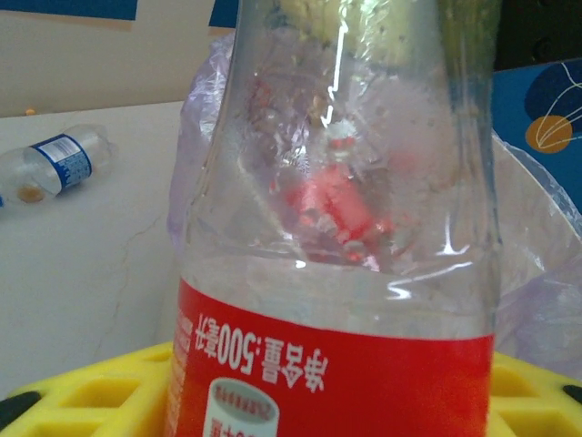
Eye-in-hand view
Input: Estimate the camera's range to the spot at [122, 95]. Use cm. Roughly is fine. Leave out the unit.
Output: 58
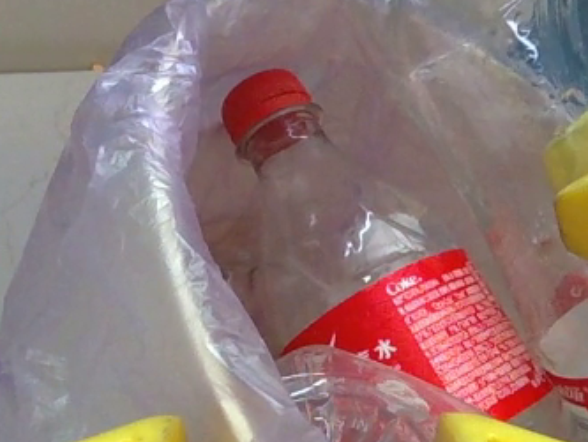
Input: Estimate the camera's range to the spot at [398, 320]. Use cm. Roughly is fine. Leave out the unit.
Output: 18
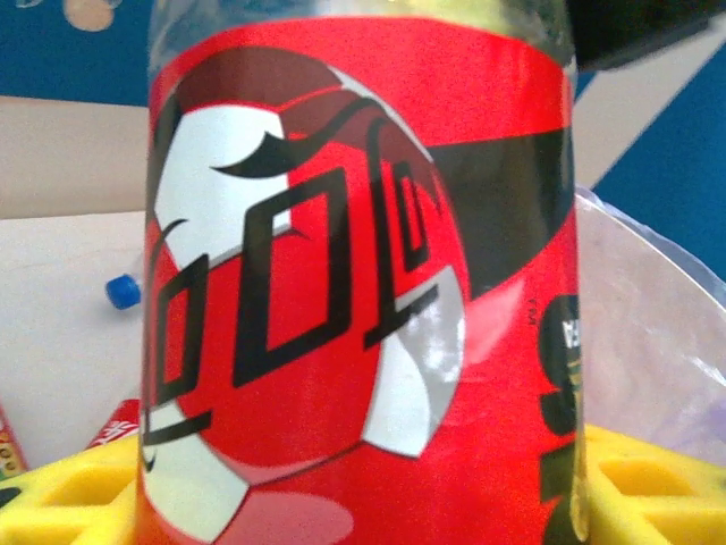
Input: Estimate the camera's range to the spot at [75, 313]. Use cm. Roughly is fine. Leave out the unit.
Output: 42
